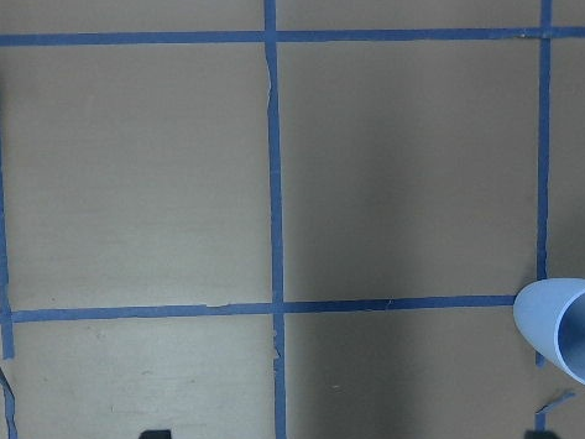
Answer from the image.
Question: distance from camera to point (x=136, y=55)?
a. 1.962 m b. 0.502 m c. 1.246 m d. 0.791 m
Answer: b

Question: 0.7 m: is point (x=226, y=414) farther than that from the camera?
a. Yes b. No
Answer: b

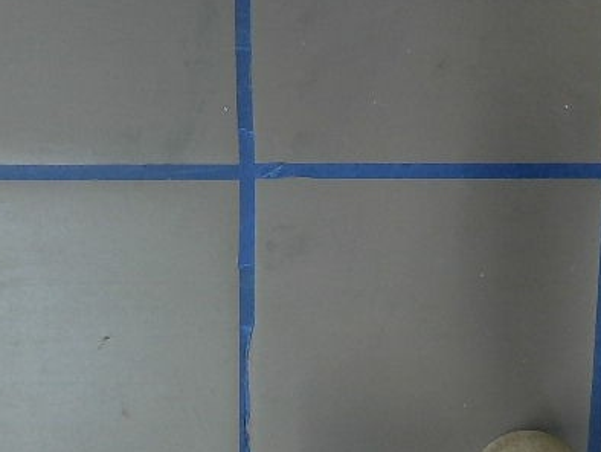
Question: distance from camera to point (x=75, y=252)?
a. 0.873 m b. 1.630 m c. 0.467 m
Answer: c

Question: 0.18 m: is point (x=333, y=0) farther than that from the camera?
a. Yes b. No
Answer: a

